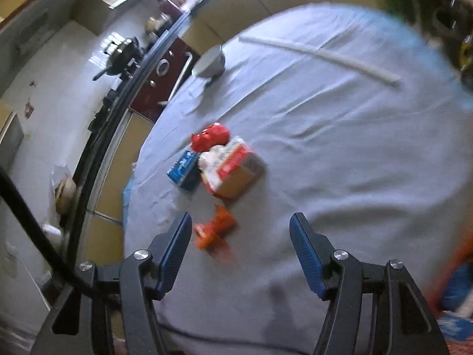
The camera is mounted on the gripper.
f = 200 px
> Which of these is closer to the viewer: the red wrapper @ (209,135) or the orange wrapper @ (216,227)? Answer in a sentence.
Of the red wrapper @ (209,135) and the orange wrapper @ (216,227), the camera is closer to the orange wrapper.
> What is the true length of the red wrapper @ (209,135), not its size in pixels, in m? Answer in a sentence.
The longest side of the red wrapper @ (209,135) is approximately 0.078 meters.
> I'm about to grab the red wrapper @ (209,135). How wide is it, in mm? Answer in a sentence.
The width across the red wrapper @ (209,135) works out to 39 millimeters.
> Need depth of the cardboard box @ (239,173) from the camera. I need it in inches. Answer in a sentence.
The distance from the camera to the cardboard box @ (239,173) is 10.8 inches.
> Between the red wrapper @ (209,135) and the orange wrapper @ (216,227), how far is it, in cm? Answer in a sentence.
Measured in 3D, the distance from the orange wrapper @ (216,227) to the red wrapper @ (209,135) is 16.3 centimeters.
